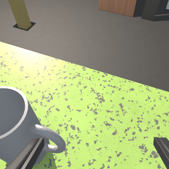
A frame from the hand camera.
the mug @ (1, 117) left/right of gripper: Left.
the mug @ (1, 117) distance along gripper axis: 0.10 m.
